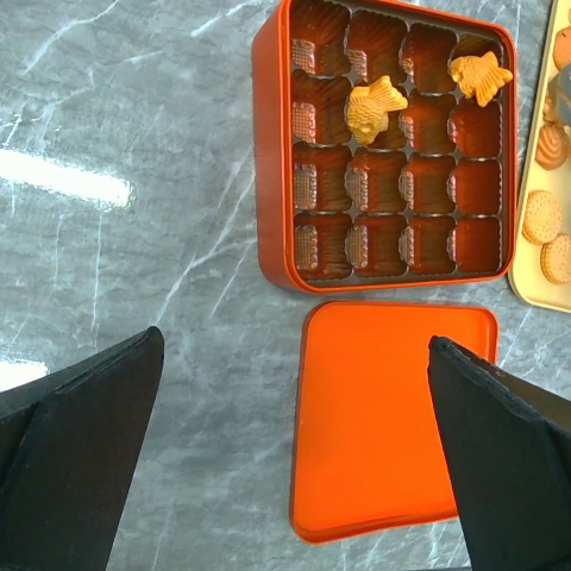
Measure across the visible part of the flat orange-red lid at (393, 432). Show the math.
True span ≈ 18.7 cm
Edge pixels: (388, 527), (401, 302)
Apparent span = sqrt((401 - 388)^2 + (527 - 302)^2) = 225 px
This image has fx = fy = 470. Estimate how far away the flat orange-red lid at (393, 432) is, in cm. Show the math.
Distance from the camera = focal length * true span / apparent span = 470 * 18.7 / 225 = 39.1 cm
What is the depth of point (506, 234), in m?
0.350
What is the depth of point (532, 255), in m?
0.433
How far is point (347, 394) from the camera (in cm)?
36.3
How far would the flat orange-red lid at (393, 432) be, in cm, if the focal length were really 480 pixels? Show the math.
Distance from the camera = focal length * true span / apparent span = 480 * 18.7 / 225 = 39.9 cm
